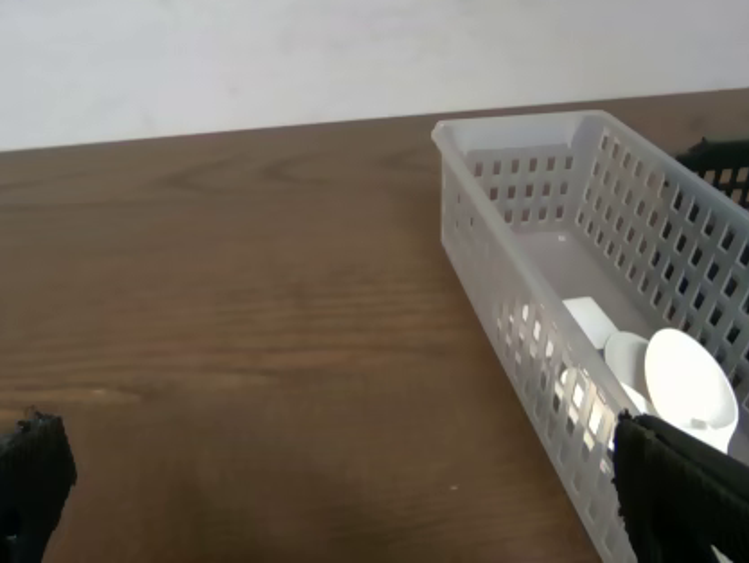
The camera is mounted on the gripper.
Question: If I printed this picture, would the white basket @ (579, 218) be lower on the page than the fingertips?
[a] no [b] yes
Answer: [a] no

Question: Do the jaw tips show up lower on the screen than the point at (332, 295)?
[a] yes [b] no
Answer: [a] yes

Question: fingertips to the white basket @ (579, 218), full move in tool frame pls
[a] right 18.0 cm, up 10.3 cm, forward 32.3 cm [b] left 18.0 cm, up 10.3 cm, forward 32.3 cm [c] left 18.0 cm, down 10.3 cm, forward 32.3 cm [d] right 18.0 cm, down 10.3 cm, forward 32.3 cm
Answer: [d] right 18.0 cm, down 10.3 cm, forward 32.3 cm

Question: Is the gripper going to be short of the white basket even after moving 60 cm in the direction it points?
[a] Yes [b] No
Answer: [b] No

